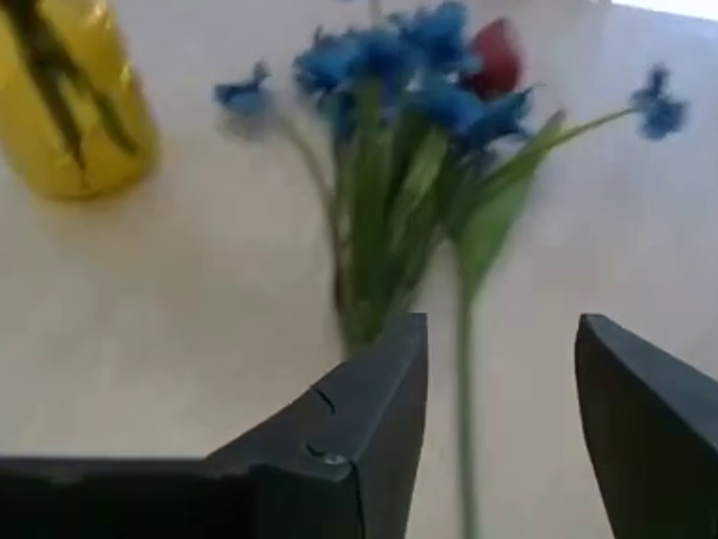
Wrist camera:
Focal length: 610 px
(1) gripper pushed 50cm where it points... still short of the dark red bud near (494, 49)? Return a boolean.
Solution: False
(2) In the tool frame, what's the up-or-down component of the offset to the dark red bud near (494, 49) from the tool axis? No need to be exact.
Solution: Up 4cm.
